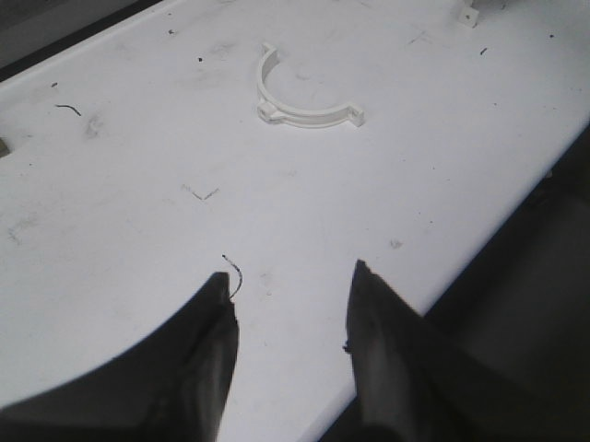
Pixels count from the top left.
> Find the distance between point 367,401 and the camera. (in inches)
4.0 inches
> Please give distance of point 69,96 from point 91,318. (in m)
0.260 meters
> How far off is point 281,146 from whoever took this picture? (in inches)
17.9 inches
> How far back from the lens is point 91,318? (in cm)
35.5 centimeters
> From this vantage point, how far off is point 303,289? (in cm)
36.8 centimeters
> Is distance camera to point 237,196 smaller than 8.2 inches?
Nope
